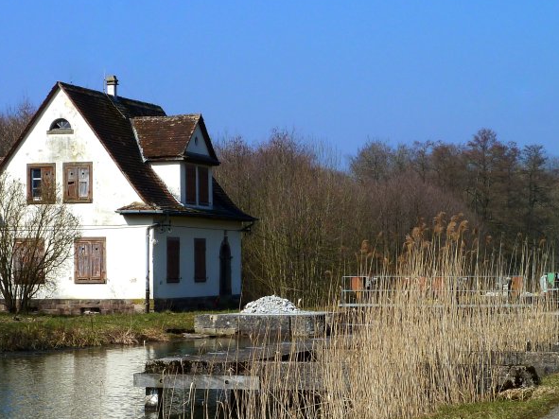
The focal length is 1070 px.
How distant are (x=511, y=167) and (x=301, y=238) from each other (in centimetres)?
2726

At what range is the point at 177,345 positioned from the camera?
1040 inches

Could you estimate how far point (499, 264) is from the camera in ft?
62.2

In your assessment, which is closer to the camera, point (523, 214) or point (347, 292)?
point (347, 292)

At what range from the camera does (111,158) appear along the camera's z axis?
117ft

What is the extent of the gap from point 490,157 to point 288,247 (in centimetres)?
2766

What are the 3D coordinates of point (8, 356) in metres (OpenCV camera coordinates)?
(-6.11, 3.31, 24.05)

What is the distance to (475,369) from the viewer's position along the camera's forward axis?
14.6 meters

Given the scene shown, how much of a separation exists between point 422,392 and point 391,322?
1.36 meters

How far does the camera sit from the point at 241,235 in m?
41.8

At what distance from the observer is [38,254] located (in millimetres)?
34126

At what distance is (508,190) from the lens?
62.6 metres

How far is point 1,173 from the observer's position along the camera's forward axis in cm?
3653

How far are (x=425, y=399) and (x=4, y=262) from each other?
2282 cm

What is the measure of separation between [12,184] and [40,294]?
3.95 metres

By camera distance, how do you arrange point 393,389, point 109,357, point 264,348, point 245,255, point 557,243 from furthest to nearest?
point 557,243
point 245,255
point 109,357
point 264,348
point 393,389

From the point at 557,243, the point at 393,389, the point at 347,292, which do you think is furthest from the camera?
the point at 557,243

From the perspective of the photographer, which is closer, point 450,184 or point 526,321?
point 526,321

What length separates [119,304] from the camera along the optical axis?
35357mm

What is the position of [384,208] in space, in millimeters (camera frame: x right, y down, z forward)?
(5253, -51, 54023)

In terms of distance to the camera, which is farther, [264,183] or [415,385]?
[264,183]

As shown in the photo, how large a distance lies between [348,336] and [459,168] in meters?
50.9

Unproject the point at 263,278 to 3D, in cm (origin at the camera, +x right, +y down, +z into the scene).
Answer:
(-61, 260, 4051)
